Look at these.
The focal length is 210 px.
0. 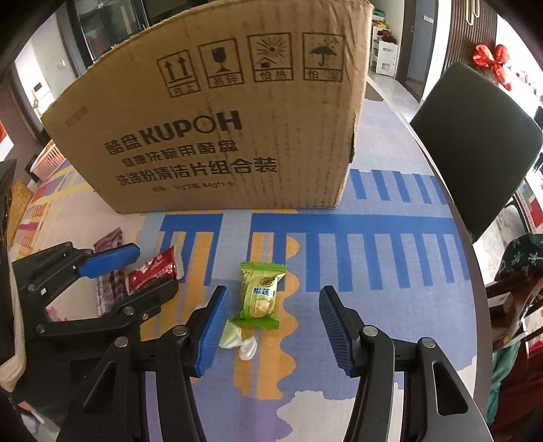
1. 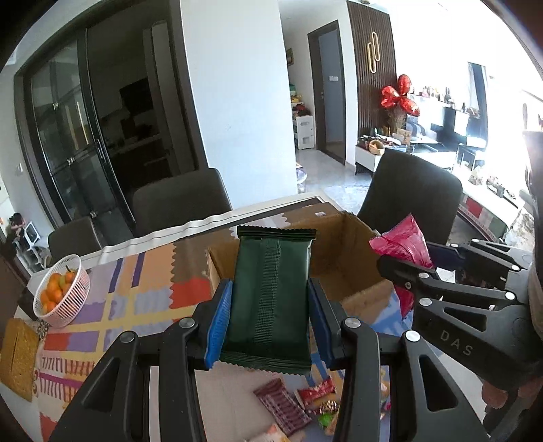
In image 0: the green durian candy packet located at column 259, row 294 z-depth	125 mm
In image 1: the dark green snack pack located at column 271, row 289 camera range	114 mm
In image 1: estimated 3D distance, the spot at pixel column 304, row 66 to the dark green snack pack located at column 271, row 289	3938 mm
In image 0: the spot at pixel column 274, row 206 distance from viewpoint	166 mm
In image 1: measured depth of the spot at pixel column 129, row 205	1400 mm
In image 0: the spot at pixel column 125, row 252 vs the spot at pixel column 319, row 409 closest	the spot at pixel column 319, row 409
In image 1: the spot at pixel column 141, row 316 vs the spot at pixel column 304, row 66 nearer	the spot at pixel column 141, row 316
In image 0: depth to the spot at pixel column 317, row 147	108 mm
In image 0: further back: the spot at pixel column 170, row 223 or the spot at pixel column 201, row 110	the spot at pixel column 170, row 223
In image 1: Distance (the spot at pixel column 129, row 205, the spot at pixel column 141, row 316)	1390 mm
